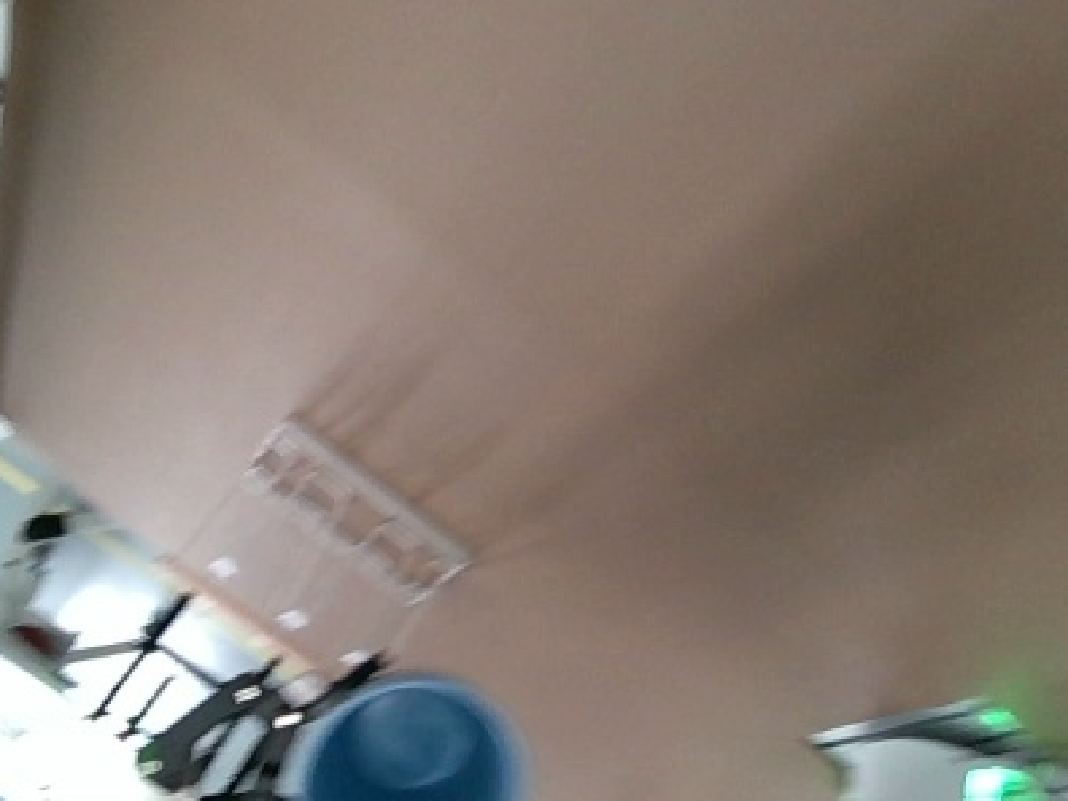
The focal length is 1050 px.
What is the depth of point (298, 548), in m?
1.142
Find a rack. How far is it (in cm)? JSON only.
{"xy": [357, 511], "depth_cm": 109.3}
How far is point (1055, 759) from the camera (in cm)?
88.5
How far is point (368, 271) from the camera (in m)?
0.822
